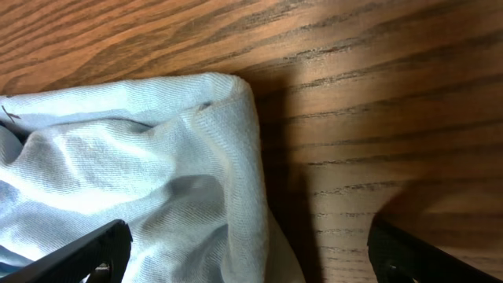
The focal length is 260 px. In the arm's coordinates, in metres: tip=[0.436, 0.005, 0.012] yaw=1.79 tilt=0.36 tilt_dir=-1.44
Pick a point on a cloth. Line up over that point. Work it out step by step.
Cloth: at (131, 150)
Spot straight below the gripper: (248, 234)
Offset right in the image ≈ -0.057 m
Offset up in the image ≈ 0.022 m
Image right, in the arm's axes = (cos(yaw), sin(yaw)) = (cos(1.79), sin(1.79)) = (-0.217, 0.976)
Image up, in the arm's axes = (-sin(yaw), cos(yaw)) = (-0.976, -0.217)
Move = offset right × image right + offset up × image up = -0.057 × (-0.217, 0.976) + 0.022 × (-0.976, -0.217) = (-0.009, -0.060) m
Target = tip + move = (0.436, 0.005) + (-0.009, -0.060) = (0.427, -0.055) m
Distance to move = √((-0.009)² + (-0.060)²) = 0.061 m
Lined up before moving (within 0.02 m)? 0.061 ≥ 0.02, so no
